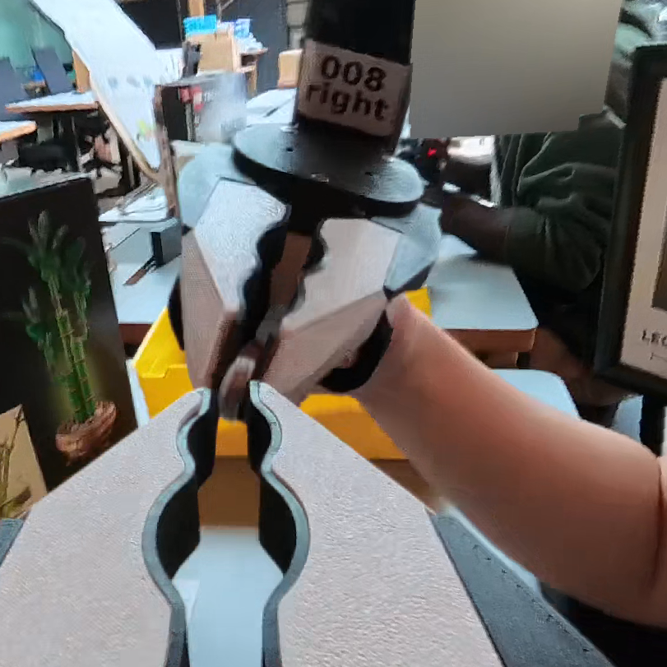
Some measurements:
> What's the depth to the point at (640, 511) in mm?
about 401 millimeters
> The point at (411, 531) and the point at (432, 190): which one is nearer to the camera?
the point at (411, 531)
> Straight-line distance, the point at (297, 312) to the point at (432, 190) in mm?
about 1024 millimeters
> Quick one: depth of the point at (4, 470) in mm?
about 461 millimeters
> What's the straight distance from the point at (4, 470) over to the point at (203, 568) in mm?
about 169 millimeters
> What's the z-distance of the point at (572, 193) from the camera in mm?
about 1019 millimeters
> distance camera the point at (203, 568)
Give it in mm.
about 476 millimeters
